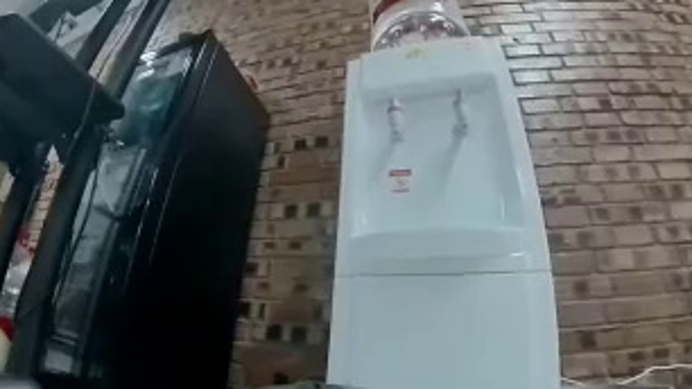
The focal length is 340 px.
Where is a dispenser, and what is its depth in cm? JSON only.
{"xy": [446, 261], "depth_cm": 43.0}
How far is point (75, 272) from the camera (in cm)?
58.8
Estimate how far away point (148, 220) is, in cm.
62.7
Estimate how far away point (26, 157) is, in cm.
58.7
